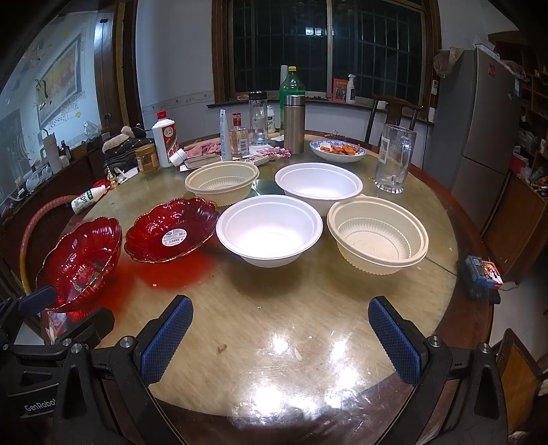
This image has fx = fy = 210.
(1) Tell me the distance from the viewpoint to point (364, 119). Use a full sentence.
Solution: Point (364, 119) is at a depth of 57.0 in.
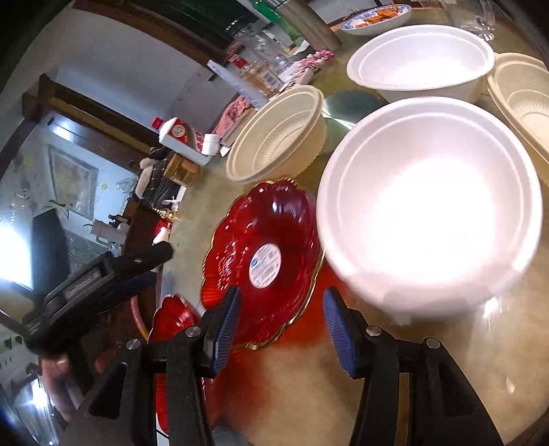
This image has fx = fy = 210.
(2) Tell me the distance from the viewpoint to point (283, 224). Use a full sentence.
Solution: Point (283, 224) is at a depth of 7.8 in.
